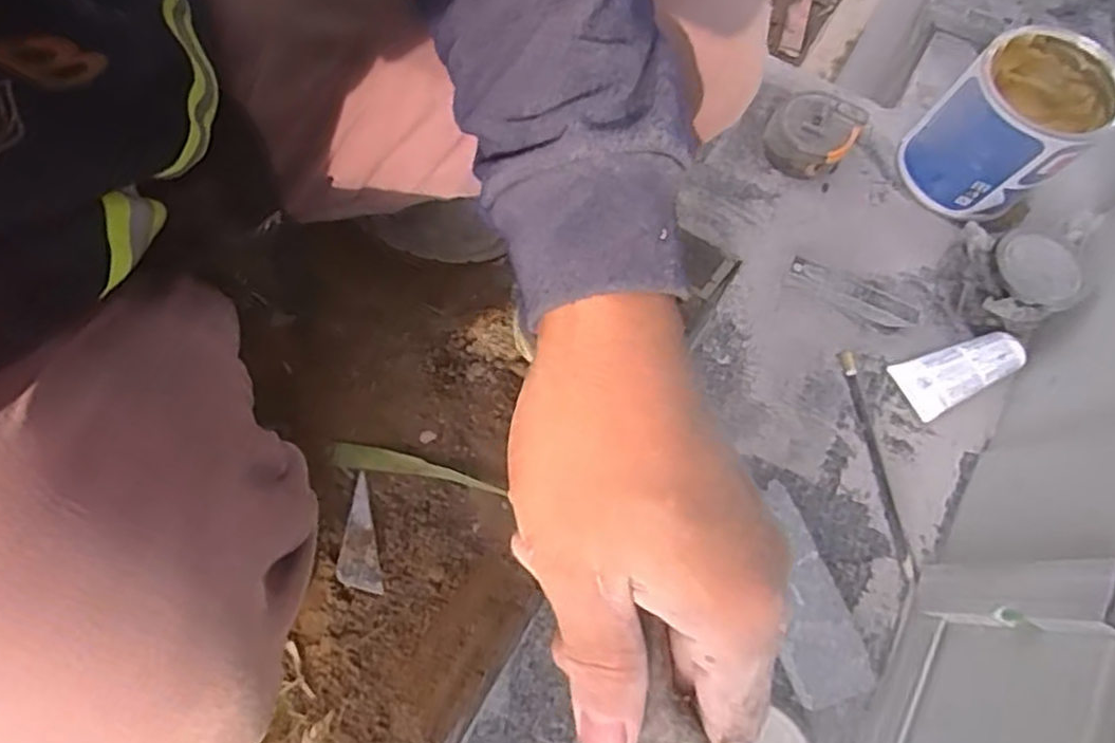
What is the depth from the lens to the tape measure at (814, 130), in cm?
62.5
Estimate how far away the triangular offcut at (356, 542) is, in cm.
60.2
